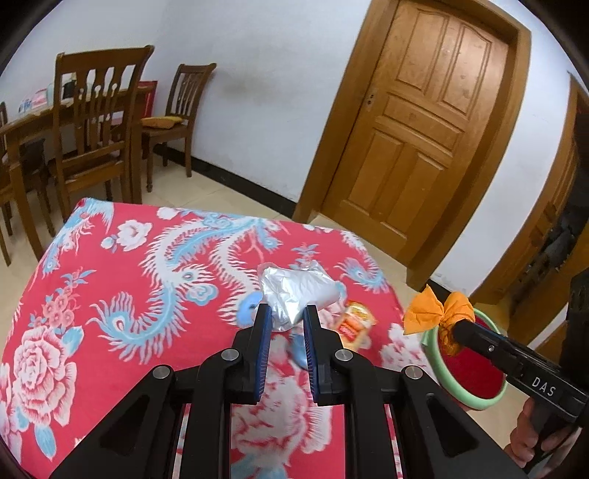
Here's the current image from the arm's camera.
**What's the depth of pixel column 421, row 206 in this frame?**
about 1.29 m

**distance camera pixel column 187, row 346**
about 0.20 m

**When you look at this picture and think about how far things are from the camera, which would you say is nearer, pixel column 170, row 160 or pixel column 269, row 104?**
pixel column 269, row 104

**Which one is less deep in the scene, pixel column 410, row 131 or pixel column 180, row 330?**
pixel column 180, row 330

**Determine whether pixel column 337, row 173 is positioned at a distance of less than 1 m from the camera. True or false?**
false

